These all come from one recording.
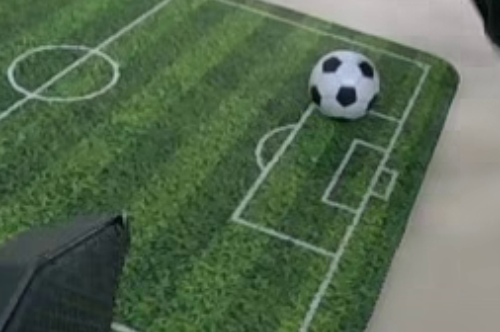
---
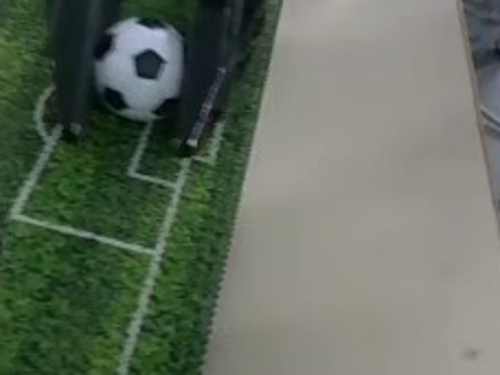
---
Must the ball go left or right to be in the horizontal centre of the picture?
right
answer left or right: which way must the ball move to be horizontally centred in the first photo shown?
left
